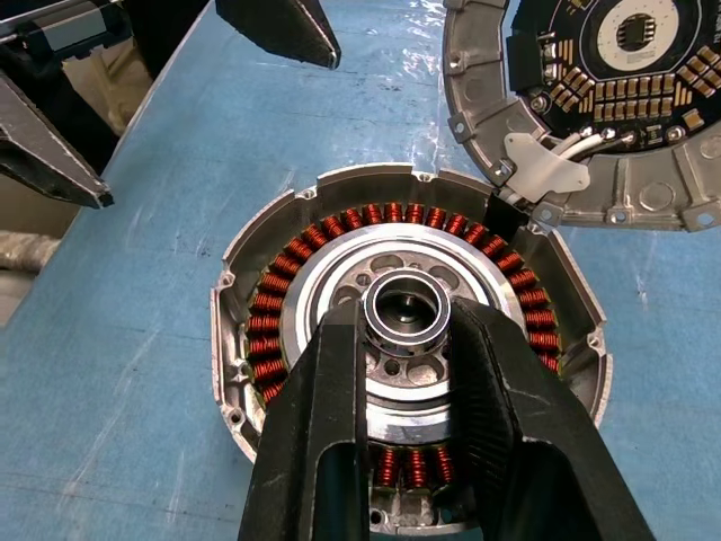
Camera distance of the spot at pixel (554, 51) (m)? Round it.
Around 0.11 m.

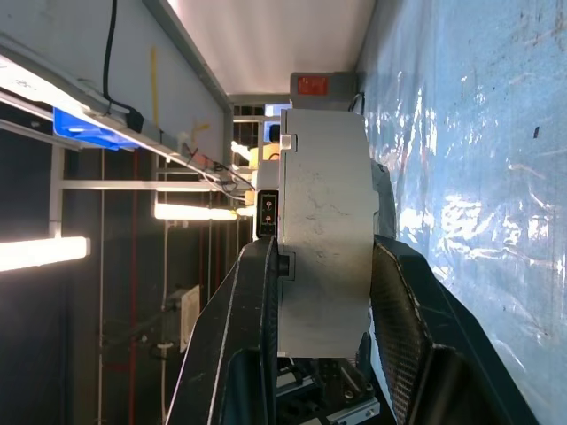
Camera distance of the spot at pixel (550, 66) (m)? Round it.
Around 0.17 m.

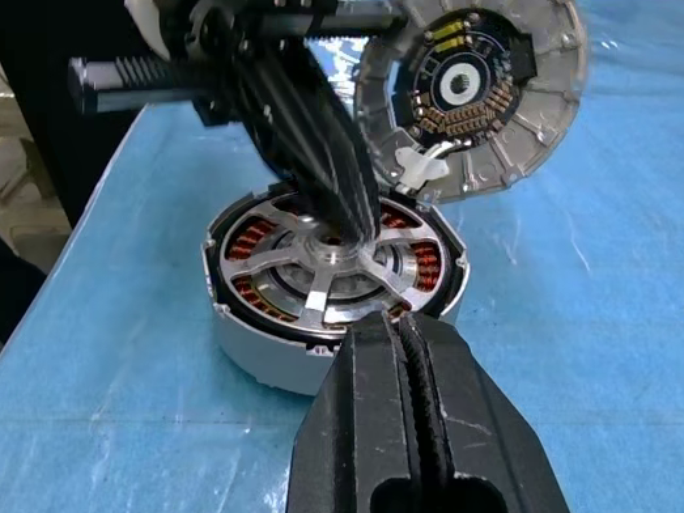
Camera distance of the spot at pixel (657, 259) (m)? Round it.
Around 0.25 m.

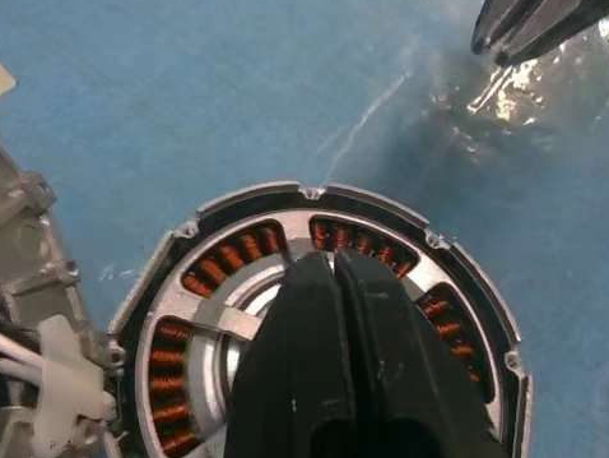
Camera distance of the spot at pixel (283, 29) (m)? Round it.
Around 0.23 m.

